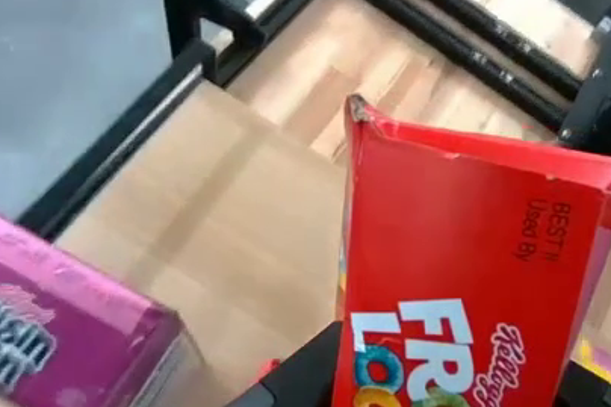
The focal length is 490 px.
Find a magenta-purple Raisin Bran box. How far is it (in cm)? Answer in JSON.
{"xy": [15, 318], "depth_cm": 12.7}
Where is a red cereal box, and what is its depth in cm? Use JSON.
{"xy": [483, 217], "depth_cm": 5.9}
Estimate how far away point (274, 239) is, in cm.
27.8
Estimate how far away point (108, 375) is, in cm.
12.9
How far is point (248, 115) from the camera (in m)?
0.30
